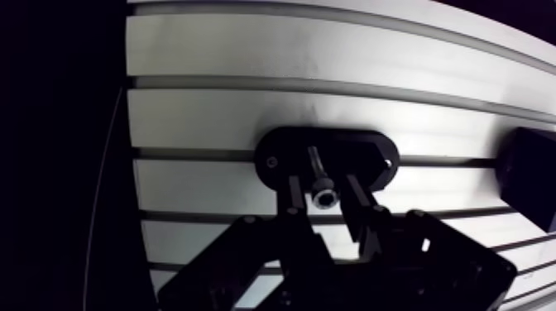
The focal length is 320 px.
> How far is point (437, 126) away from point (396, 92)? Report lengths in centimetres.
Somewhere around 4.4 cm.
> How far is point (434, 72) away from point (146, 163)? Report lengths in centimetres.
Somewhere around 22.1 cm.
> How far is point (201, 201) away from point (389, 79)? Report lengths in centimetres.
Somewhere around 16.1 cm.
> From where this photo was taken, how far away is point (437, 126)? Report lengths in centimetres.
Around 22.1 cm.
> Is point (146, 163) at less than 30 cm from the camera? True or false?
True
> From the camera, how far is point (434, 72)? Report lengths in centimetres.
Estimated at 20.6 cm.
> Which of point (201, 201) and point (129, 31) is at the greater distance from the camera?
Point (201, 201) is deeper.
